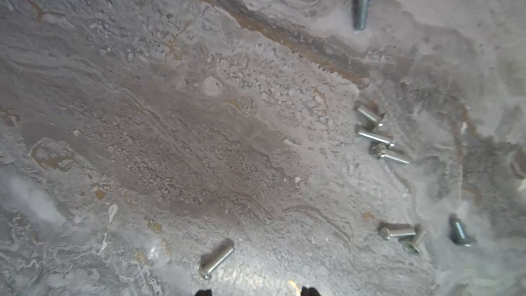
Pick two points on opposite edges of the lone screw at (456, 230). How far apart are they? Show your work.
Real span ≈ 2.4 cm
Opposite edges: (448, 219), (467, 246)
Apparent span = √((467 − 448)² + (246 − 219)²) = 33 px
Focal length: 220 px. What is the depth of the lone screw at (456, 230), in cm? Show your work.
Distance = focal length × real span ÷ apparent span = 220 × 2.4 ÷ 33 = 16.0 cm
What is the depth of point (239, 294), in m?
0.142
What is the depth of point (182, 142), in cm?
12.7
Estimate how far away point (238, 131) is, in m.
0.130
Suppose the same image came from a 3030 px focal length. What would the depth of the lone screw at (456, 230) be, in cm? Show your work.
Distance = focal length × real span ÷ apparent span = 3030 × 2.4 ÷ 33 = 220.4 cm
